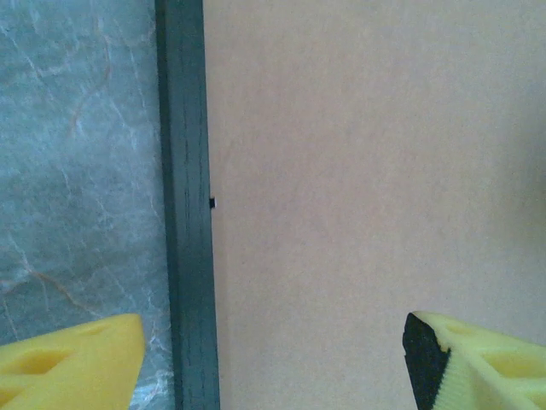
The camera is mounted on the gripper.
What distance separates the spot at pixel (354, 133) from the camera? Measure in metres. 0.184
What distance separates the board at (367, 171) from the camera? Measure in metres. 0.190
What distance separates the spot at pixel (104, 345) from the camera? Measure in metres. 0.075
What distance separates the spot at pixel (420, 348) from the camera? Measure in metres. 0.083
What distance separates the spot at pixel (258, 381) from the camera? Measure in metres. 0.158
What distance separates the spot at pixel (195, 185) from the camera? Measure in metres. 0.134
